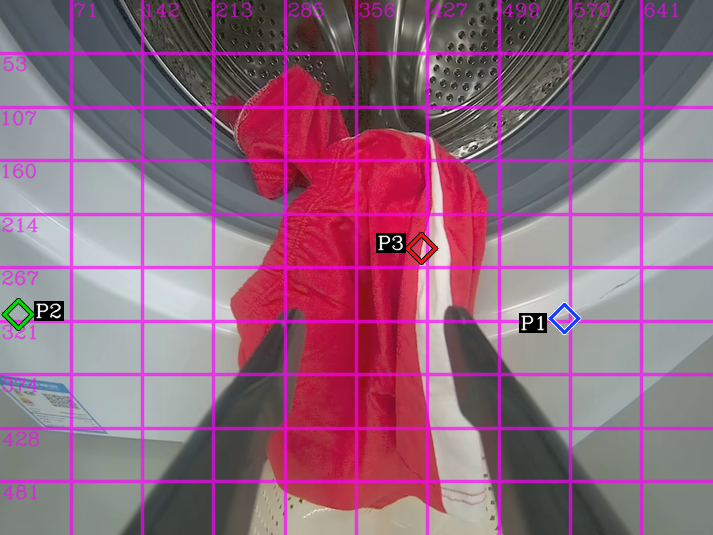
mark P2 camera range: 25.5 cm
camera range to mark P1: 23.3 cm
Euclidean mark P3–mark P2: 28.3 cm
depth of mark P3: 17.9 cm
